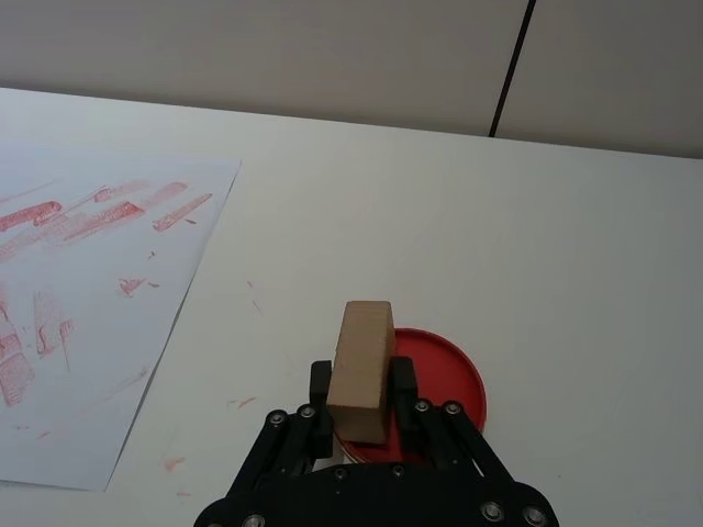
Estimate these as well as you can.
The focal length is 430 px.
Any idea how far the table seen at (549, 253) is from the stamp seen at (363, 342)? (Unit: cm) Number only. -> 16.3
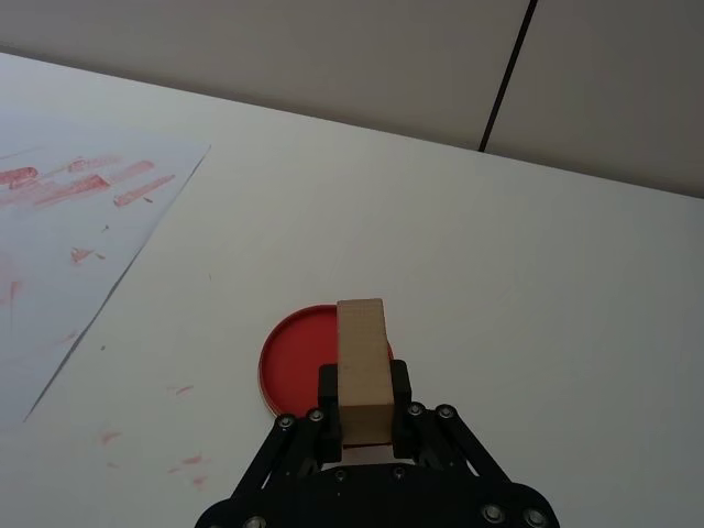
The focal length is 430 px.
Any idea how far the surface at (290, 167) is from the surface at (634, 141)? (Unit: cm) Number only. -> 26.4
